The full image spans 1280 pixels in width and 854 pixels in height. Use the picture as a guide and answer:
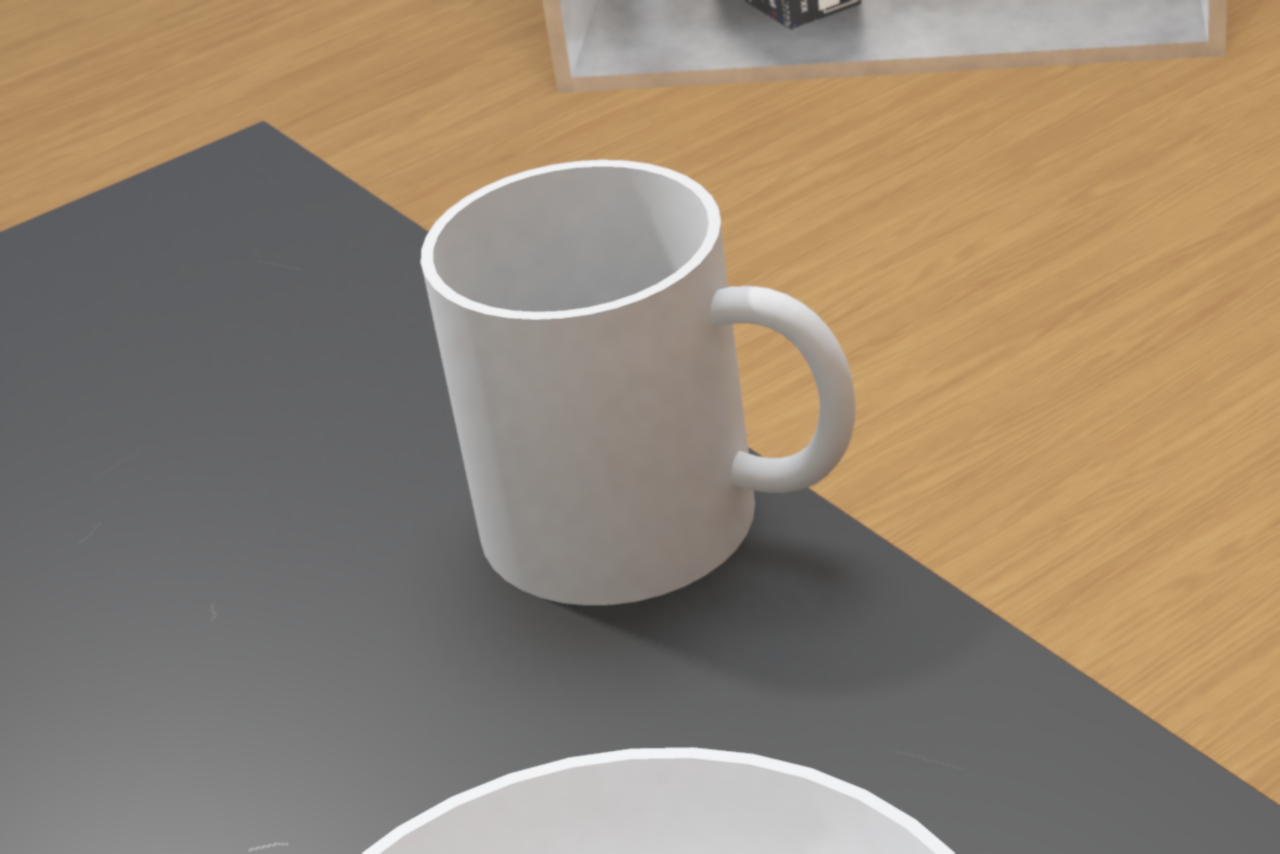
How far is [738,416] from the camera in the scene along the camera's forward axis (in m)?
0.648

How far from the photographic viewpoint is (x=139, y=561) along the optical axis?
693mm

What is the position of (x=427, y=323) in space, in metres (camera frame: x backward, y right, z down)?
(-0.782, -0.073, -0.035)

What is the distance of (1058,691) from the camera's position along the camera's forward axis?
0.596 meters

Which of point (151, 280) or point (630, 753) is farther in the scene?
point (151, 280)

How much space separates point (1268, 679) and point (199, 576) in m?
1.058

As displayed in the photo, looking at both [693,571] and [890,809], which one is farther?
[693,571]

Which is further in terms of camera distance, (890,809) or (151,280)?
(151,280)

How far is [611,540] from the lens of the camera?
2.081ft

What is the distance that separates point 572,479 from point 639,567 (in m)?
0.036

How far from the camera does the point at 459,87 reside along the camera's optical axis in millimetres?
2461

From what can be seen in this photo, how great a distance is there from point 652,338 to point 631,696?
0.097 meters

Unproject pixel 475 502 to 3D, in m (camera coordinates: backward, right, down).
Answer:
(-0.659, -0.047, 0.022)

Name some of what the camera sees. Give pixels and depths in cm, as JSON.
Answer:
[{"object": "mug", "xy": [613, 388], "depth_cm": 60.6}]

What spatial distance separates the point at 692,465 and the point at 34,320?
0.301m

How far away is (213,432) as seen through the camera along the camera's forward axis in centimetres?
74.4

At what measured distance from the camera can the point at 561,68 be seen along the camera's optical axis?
2402 mm

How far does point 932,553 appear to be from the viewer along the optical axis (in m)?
1.724
